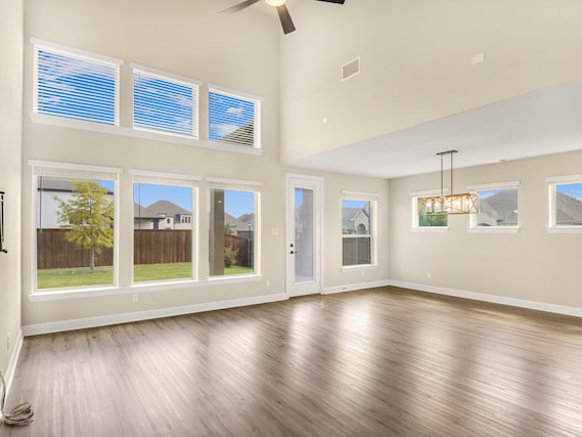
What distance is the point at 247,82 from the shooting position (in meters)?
6.48

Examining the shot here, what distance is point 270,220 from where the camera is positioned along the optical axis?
6.68m

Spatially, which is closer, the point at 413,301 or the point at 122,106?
the point at 122,106

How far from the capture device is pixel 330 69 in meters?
5.53

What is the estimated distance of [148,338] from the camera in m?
4.42

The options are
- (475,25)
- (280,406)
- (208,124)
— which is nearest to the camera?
(280,406)

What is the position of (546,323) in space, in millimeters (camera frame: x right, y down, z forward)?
(3844, 1582, 4962)

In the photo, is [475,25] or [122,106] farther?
[122,106]

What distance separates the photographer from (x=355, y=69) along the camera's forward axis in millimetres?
5058

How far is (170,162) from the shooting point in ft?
18.4

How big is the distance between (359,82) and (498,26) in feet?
6.46

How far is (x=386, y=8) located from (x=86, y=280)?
18.9 ft

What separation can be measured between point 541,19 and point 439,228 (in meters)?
5.00

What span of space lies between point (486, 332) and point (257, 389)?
3.43 meters

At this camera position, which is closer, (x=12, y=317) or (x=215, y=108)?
(x=12, y=317)

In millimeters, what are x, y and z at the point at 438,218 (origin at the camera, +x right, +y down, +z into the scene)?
(3363, -1, 7576)

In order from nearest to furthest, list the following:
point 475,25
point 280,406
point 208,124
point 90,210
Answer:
point 280,406 < point 475,25 < point 90,210 < point 208,124

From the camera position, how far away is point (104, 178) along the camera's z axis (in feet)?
16.6

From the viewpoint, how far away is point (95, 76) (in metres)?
5.08

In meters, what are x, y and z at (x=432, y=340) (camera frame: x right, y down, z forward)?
(1.83, 1.57, 4.29)

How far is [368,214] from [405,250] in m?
1.25

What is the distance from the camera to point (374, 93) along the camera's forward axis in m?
4.71

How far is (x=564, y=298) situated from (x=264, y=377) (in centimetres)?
533
